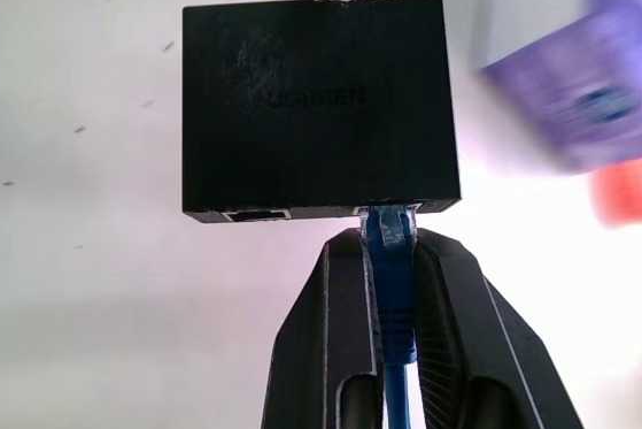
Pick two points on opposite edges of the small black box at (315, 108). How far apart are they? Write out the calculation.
True size: about 5.3 cm
Endpoints: (183, 115), (450, 102)
Size in pixels = sqrt((450 - 183)^2 + (115 - 102)^2) = 267 px
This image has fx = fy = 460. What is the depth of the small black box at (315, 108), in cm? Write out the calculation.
Distance from the camera = focal length * true size / size in pixels = 460 * 5.3 / 267 = 9.1 cm
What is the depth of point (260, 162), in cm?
8.9
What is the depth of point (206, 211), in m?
0.09
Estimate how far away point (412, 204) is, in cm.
9.1
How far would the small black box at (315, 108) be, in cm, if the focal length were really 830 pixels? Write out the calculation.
Distance from the camera = focal length * true size / size in pixels = 830 * 5.3 / 267 = 16.5 cm
